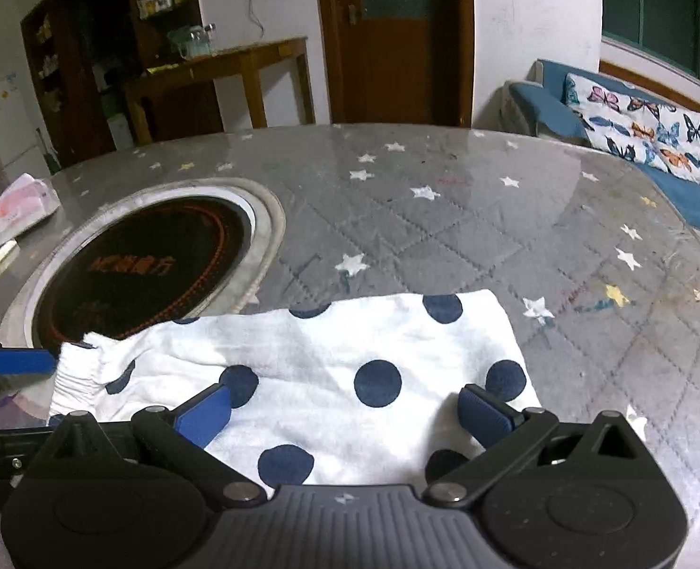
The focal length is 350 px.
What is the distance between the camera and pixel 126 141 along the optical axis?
2686 mm

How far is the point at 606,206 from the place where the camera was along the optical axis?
0.29m

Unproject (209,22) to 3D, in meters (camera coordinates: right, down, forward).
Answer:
(-0.875, -1.678, 1.634)

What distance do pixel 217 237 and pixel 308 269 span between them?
99 millimetres

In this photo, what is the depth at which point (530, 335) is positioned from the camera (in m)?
0.18

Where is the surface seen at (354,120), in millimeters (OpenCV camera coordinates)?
(33, -1091, 2155)

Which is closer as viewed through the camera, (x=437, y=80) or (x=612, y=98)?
(x=612, y=98)

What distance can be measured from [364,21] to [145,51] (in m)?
1.56

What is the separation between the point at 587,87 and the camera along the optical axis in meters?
1.30

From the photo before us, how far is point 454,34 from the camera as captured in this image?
1.63 m

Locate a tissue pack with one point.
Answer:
(22,202)

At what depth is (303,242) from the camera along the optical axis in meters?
0.26

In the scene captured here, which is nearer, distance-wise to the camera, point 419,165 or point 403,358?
point 403,358

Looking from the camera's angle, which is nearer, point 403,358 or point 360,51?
point 403,358

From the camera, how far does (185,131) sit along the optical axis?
2.18 metres

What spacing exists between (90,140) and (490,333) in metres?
3.57

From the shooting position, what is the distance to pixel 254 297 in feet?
0.72

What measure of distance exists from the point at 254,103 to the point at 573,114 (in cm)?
129.8
